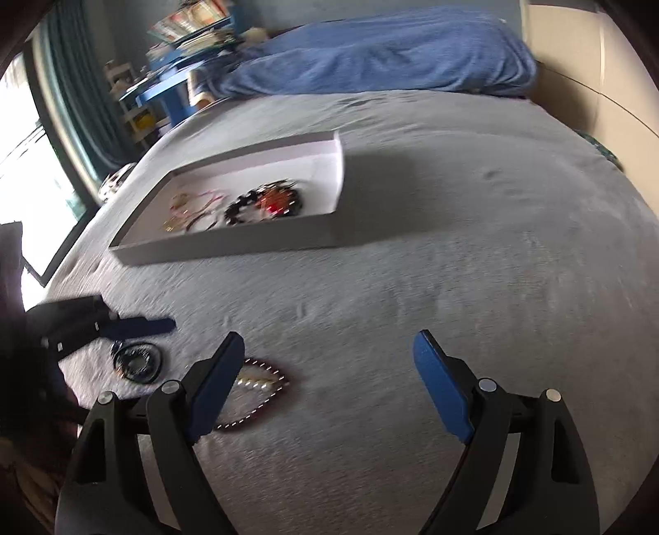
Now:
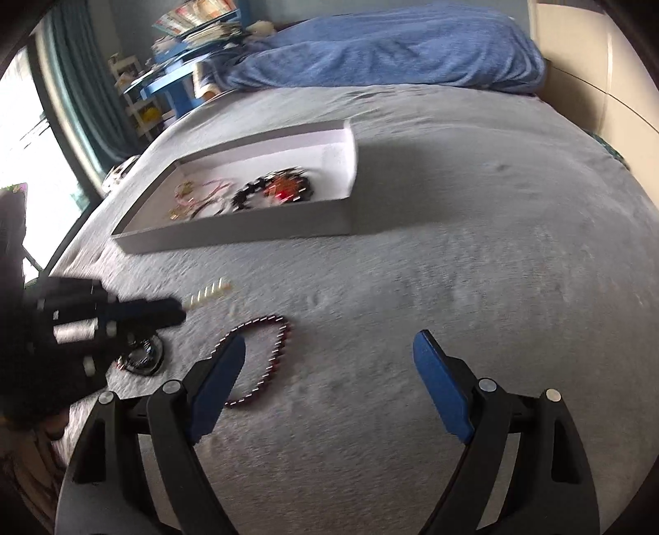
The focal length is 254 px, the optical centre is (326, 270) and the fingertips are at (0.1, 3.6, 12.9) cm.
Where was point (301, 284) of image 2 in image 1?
[291, 296]
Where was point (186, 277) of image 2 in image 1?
[182, 289]
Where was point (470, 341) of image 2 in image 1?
[453, 348]
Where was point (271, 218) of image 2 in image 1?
[262, 232]
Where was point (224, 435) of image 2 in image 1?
[220, 438]
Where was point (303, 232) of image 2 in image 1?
[292, 245]
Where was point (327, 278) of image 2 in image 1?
[316, 289]
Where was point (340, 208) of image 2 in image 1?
[327, 221]
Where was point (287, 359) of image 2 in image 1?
[277, 368]
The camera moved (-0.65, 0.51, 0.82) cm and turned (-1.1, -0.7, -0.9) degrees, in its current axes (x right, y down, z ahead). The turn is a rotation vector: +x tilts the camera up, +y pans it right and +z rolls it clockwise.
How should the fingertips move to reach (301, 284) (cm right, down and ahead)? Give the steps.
Same point in image 1: (291, 296)
Lens distortion: small
With the camera's turn undone = (291, 296) rotated by (1.1, 0.7, 0.9) degrees = (294, 291)
Shift in x = 294 - 301 = -7 px, too small to triangulate
Depth: about 18.2 cm
Right of the camera = (x - centre x) * depth / focal length = (301 - 326) * 18.2 / 254 = -1.8 cm
Down from the camera = (y - centre y) * depth / focal length = (284 - 270) * 18.2 / 254 = 1.0 cm
Offset = (right, down, depth) - fingertips = (-1.8, 1.0, 18.2) - (0.1, 3.6, 12.9) = (-1.9, -2.6, 5.3) cm
Between the fingers? no
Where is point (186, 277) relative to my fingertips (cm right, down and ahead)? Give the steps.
Same point in image 1: (182, 289)
Lens distortion: too large to triangulate
Depth: about 20.8 cm
Right of the camera: about -12.8 cm
Down from the camera: about 0.6 cm
Offset = (right, down, depth) - fingertips = (-12.8, 0.6, 20.8) - (0.1, 3.6, 12.9) = (-12.9, -3.0, 7.9) cm
Between the fingers? no
